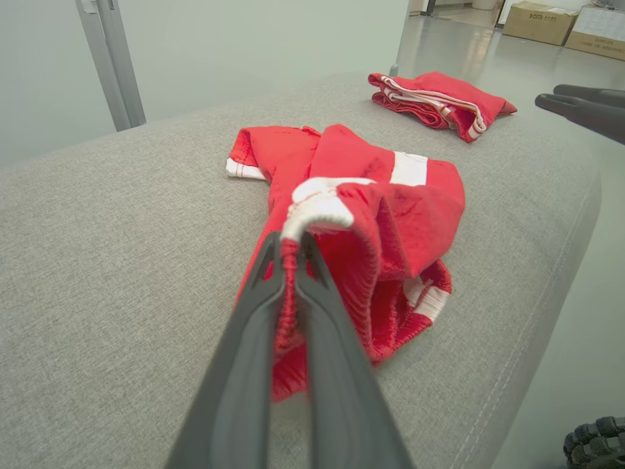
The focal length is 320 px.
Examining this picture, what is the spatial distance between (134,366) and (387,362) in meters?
0.144

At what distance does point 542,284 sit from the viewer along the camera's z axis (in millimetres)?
269

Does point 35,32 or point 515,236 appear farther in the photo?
point 35,32

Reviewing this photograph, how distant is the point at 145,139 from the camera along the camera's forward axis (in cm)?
34.0

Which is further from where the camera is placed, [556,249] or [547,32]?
[547,32]

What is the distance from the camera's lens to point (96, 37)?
513 millimetres

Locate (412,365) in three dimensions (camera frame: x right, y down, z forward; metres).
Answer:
(0.060, 0.079, 0.199)

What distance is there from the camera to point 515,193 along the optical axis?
34.1 cm

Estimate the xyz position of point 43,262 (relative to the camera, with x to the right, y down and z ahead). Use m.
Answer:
(-0.186, 0.020, 0.200)

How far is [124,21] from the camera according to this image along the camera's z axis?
1.735 feet

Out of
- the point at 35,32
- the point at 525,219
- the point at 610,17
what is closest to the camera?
the point at 525,219

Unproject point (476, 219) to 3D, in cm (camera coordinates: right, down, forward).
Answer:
(15.0, -1.4, 30.6)

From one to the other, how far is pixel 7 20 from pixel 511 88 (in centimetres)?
219.3

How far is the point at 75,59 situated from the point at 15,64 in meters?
0.094

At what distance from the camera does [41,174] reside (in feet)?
0.913

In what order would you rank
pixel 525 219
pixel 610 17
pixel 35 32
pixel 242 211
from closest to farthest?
1. pixel 242 211
2. pixel 525 219
3. pixel 35 32
4. pixel 610 17

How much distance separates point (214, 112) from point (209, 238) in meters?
0.244

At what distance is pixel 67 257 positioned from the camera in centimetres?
20.6

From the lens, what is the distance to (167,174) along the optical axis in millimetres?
291

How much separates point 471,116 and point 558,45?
3.199 meters

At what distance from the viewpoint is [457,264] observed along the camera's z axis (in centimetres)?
26.3

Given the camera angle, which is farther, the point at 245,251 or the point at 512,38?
the point at 512,38

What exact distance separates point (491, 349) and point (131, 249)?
0.842ft
